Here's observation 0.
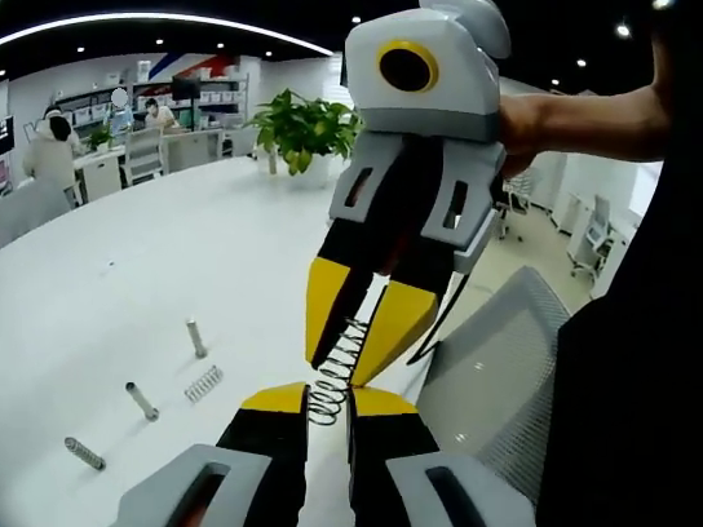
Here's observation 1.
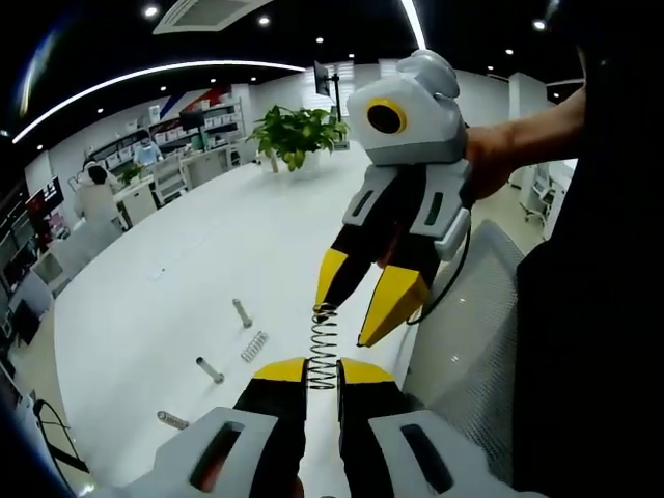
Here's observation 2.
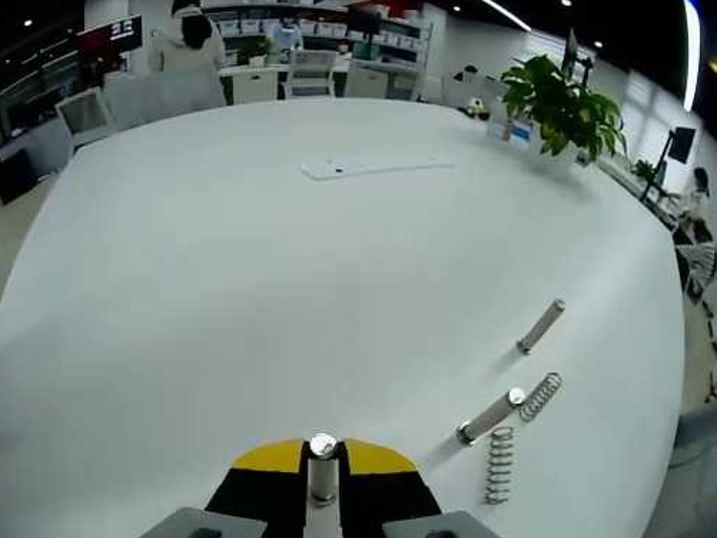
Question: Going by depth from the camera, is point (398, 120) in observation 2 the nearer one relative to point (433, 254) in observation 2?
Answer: no

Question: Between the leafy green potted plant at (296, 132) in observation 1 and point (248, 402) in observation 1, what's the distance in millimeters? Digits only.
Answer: 830

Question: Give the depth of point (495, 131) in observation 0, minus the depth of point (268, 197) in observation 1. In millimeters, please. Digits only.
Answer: -641

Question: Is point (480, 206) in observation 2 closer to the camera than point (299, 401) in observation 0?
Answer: no

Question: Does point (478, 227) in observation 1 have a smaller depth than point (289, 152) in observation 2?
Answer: yes

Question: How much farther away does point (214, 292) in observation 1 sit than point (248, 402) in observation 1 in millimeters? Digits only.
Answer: 328

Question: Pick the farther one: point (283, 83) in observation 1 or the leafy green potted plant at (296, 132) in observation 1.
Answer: point (283, 83) in observation 1

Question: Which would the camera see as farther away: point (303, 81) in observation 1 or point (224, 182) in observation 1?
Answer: point (303, 81) in observation 1

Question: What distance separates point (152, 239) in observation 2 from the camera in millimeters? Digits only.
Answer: 268

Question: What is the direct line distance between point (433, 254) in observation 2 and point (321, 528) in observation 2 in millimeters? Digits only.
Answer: 264

